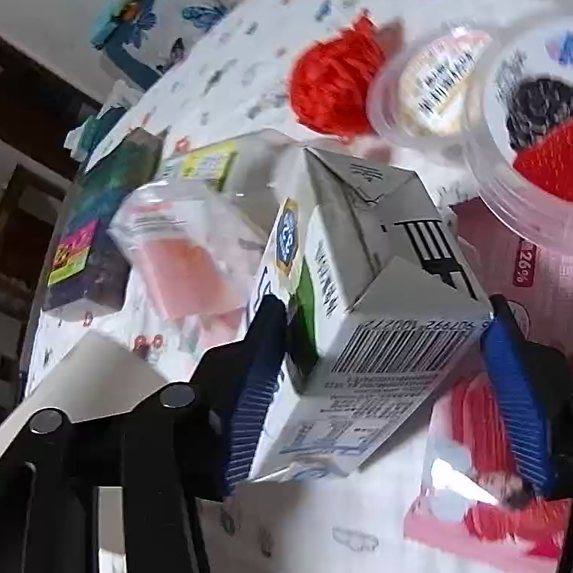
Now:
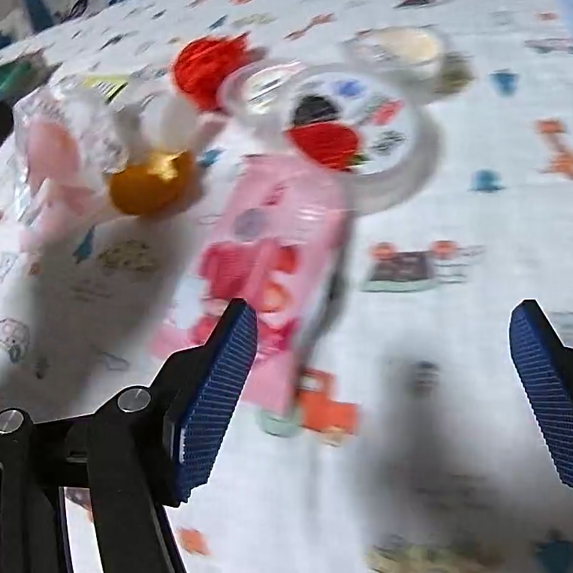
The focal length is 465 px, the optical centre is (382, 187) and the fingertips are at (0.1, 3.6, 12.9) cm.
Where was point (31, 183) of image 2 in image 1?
[170, 317]
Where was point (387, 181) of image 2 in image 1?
out of view
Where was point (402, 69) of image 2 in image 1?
out of view
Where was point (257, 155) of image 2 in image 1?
[469, 202]
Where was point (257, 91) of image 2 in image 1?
[422, 91]
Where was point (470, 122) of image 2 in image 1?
out of view
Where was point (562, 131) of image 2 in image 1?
out of view
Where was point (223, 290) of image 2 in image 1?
[501, 448]
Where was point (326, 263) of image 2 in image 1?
out of view
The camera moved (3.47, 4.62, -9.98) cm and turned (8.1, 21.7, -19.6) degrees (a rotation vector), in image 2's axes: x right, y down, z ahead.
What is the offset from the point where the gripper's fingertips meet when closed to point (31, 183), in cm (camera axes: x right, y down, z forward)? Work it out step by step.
Same point in image 1: (170, 317)
Lens distortion: too large to triangulate
Depth by eye ≈ 24.8 cm
Right of the camera ≈ -23.8 cm
Down from the camera ≈ -0.3 cm
From the fingertips = (right, down, depth) - fingertips = (-23.8, -0.3, 24.8) - (0.1, 3.6, 12.9) = (-23.9, -3.9, 11.9) cm
Between the fingers? no
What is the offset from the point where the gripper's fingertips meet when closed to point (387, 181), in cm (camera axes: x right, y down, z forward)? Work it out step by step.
Same point in image 1: out of view, so can't triangulate
Depth by eye ≈ 24.2 cm
Right of the camera = (x - centre x) × depth / focal length = (387 - 382) × 24.2 / 465 = 0.3 cm
Down from the camera = (y - centre y) × depth / focal length = (181 - 187) × 24.2 / 465 = -0.3 cm
From the fingertips = (right, down, depth) - fingertips = (0.3, -0.3, 24.2) - (0.1, 3.6, 12.9) = (0.2, -3.9, 11.3) cm
Between the fingers? no
